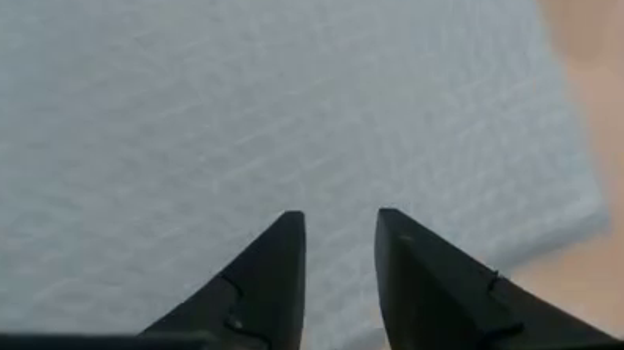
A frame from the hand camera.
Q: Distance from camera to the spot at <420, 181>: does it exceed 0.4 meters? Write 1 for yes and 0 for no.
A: 0
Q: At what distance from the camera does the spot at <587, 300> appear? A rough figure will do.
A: roughly 0.19 meters
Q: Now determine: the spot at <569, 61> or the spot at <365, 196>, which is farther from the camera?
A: the spot at <569, 61>
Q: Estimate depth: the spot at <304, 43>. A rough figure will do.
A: roughly 0.15 meters
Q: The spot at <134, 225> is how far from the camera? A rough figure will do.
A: roughly 0.13 meters
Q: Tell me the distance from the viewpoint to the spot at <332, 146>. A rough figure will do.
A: roughly 0.15 meters
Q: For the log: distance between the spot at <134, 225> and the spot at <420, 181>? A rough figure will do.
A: roughly 0.09 meters
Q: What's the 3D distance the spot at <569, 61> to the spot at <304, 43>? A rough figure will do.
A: roughly 0.11 meters
